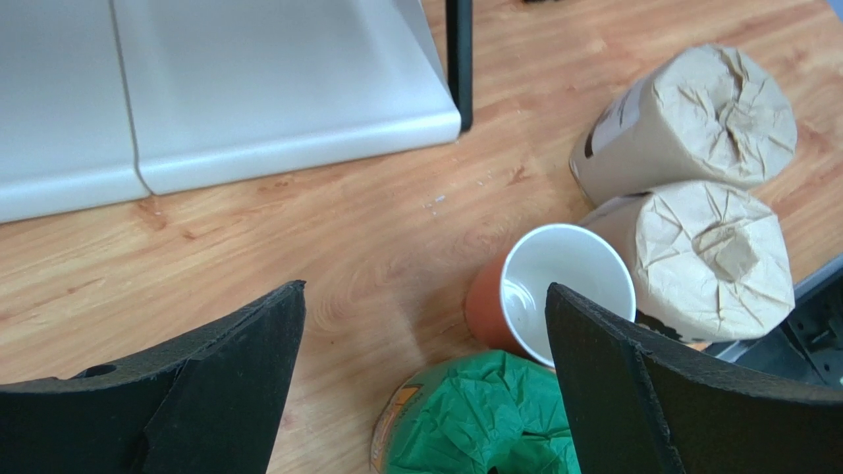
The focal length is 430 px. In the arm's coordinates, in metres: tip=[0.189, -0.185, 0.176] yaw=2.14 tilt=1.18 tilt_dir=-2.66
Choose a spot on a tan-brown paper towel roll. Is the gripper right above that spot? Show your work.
Tan-brown paper towel roll: pixel (701, 124)
Where the gripper would land: (377, 334)
Error right in the image: about 0.191 m
Error up in the image: about 0.128 m
Image right, in the arm's axes = (cos(yaw), sin(yaw)) = (cos(2.14), sin(2.14)) = (-0.539, 0.842)
Image up, in the arm's axes = (-sin(yaw), cos(yaw)) = (-0.842, -0.539)
Move = error right * image right + error up * image up = 0.191 * (-0.539, 0.842) + 0.128 * (-0.842, -0.539) = (-0.211, 0.092) m
New position = tip + move = (0.189, -0.185) + (-0.211, 0.092) = (-0.022, -0.093) m
Distance to move = sqrt((-0.211)^2 + 0.092^2) = 0.230 m
Lined up (within 0.02 m)? 0.230 >= 0.02, so no
